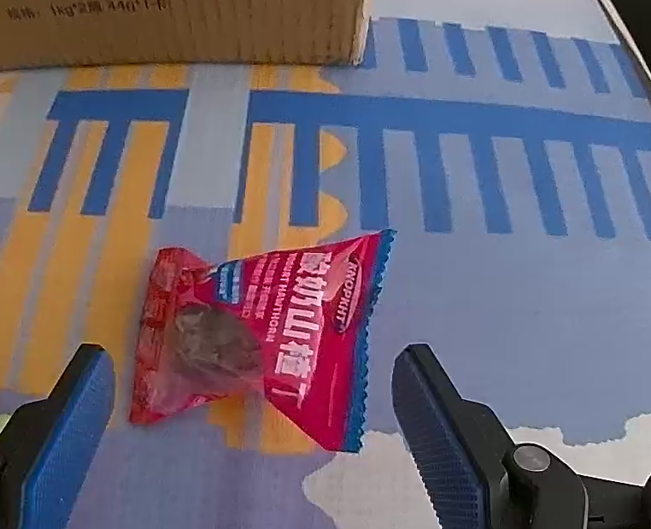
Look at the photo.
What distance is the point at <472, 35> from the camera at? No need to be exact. The camera is 23 centimetres from the point at <472, 35>.
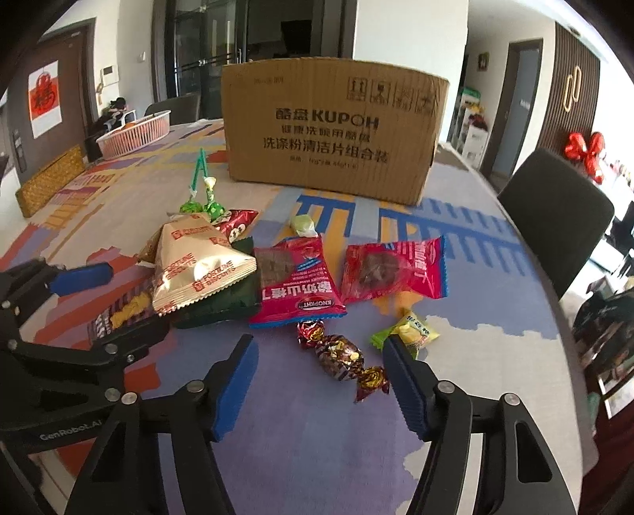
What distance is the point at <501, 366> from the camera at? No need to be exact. The camera is 13 centimetres from the point at <501, 366>.
